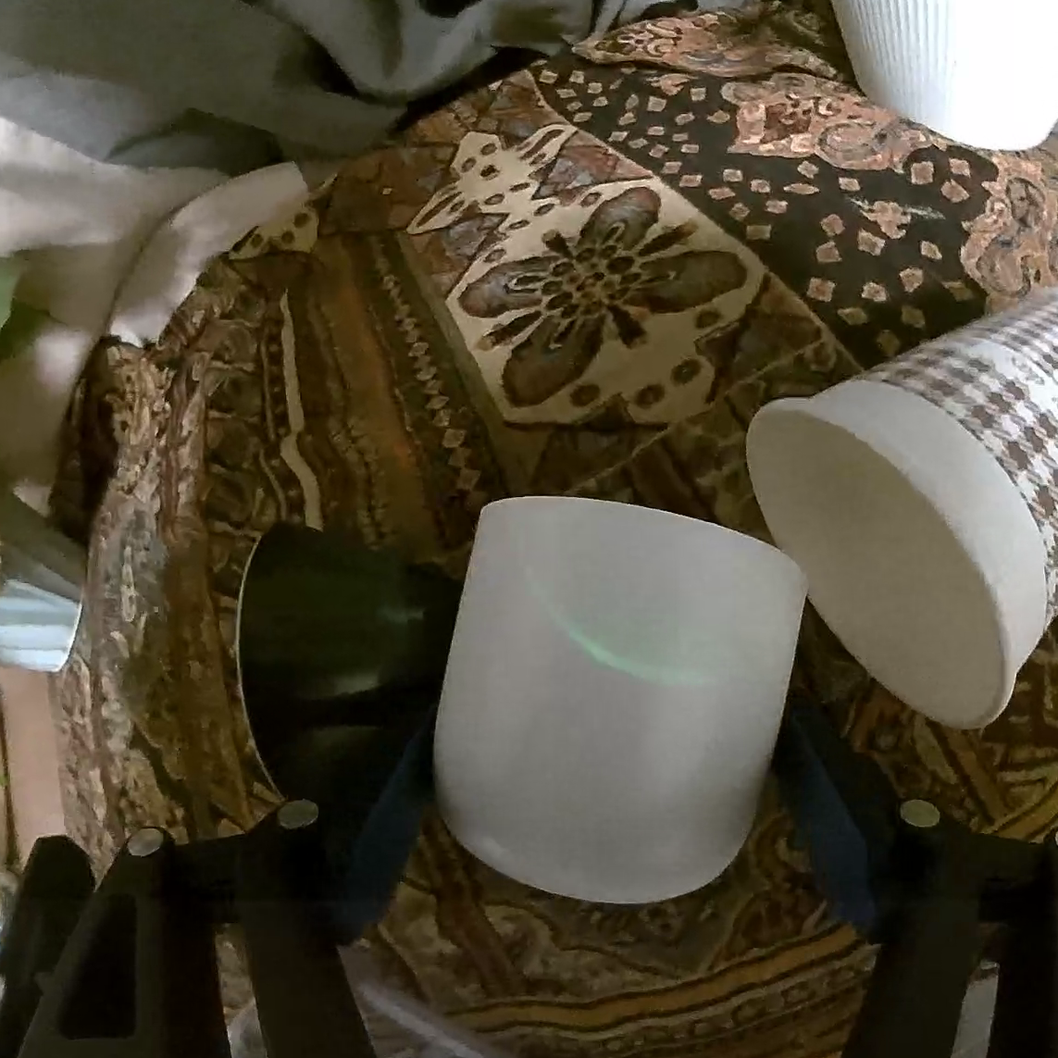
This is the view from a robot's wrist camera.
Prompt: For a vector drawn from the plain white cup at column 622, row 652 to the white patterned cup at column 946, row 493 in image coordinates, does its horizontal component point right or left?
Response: right

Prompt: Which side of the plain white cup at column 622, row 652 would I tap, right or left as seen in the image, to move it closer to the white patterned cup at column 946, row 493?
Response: left

